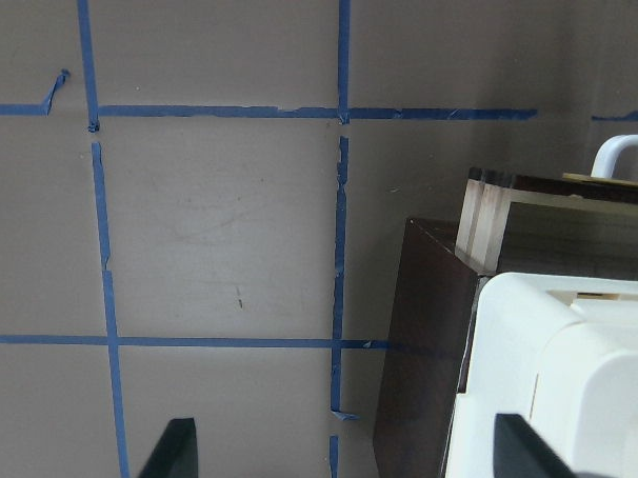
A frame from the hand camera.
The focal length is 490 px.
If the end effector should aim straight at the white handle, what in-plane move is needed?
Approximately 24.0cm to the right and 11.8cm up.
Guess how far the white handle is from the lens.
Estimated at 40.0cm.
